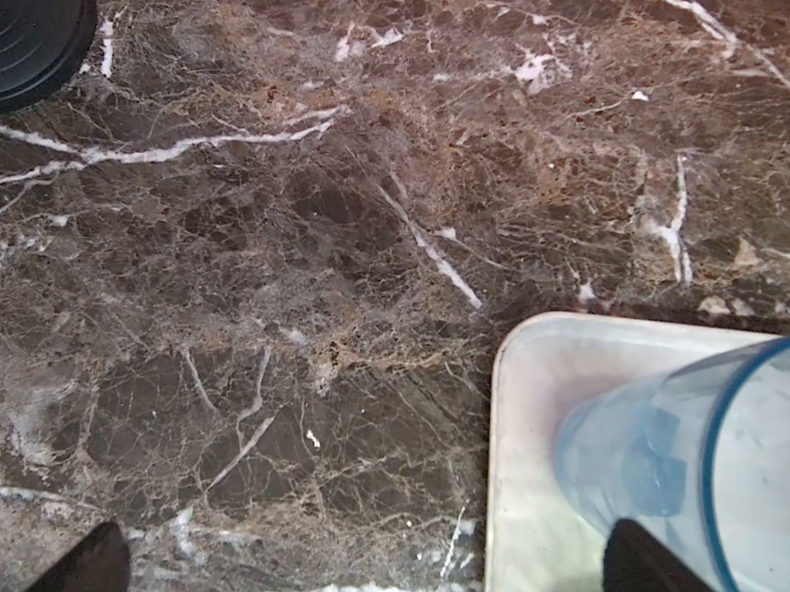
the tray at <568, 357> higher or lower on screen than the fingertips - higher
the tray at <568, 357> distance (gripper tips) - 19.9 cm
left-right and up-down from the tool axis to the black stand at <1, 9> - left 21.5 cm, then up 7.2 cm
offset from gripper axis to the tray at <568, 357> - right 10.5 cm, then down 7.5 cm
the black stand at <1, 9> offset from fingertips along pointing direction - 27.4 cm
